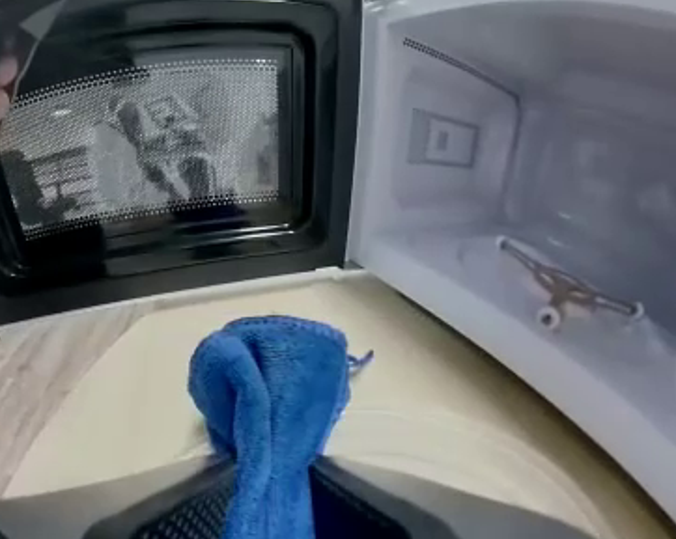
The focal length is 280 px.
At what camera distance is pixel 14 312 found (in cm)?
13.7

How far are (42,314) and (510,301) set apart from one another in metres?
0.373

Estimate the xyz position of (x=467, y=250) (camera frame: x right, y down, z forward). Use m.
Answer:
(0.129, -0.020, 0.280)

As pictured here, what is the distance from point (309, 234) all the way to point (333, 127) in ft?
0.301

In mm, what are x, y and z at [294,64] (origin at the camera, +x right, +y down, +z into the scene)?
(-29, -170, 210)

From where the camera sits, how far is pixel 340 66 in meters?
0.203

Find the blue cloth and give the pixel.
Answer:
(267, 474)

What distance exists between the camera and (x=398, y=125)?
24.7cm

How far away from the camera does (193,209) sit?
0.710 feet

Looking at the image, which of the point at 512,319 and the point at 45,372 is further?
the point at 45,372

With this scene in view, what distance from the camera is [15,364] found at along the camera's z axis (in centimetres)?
74.4

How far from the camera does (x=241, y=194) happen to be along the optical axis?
9.18 inches

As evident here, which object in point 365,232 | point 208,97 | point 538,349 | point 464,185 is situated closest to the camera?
point 538,349

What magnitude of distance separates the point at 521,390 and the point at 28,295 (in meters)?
0.389

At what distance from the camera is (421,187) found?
11.78 inches

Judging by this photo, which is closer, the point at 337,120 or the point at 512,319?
the point at 512,319

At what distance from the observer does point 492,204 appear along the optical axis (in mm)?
387

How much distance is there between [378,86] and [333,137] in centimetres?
5.4
